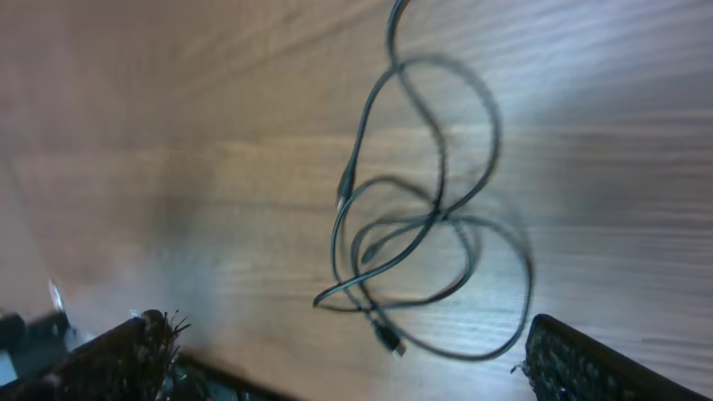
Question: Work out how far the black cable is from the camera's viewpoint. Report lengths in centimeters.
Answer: 37.0 cm.

